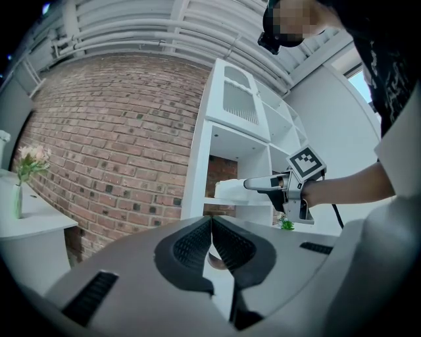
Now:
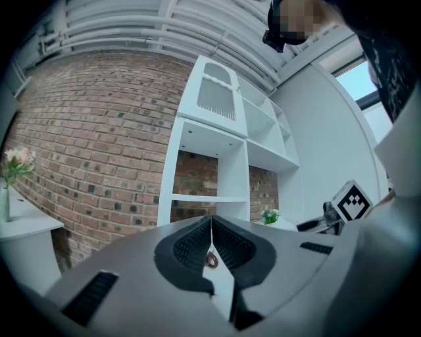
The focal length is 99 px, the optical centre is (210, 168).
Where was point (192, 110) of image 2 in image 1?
[219, 114]
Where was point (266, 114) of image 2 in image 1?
[283, 118]
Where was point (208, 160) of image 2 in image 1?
[226, 163]
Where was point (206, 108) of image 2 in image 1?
[231, 112]
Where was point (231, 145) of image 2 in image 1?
[254, 149]
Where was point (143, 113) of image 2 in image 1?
[162, 115]
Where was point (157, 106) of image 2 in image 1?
[176, 109]
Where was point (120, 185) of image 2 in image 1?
[140, 186]
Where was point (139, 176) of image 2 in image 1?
[159, 177]
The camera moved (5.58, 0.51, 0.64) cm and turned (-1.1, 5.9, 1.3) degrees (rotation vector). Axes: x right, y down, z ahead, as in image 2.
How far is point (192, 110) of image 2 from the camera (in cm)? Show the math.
Same point in image 1: (219, 114)
Lens distortion: too large to triangulate
Estimated depth ≈ 30.8 cm
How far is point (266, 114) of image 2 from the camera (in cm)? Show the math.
Same point in image 1: (283, 118)
Lens distortion: too large to triangulate
Estimated depth ≈ 60.5 cm
